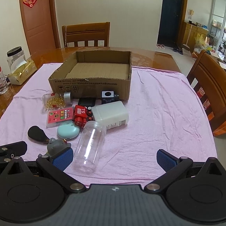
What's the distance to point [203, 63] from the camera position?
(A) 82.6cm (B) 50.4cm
B
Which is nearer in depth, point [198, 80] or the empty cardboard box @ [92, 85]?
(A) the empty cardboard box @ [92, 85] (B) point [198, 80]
A
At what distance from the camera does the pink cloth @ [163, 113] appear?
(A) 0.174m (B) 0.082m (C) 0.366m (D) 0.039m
C
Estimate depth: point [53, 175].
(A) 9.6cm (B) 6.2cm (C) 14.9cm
B
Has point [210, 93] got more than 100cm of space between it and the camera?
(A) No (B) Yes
A
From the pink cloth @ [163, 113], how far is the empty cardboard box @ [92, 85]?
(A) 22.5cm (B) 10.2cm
A
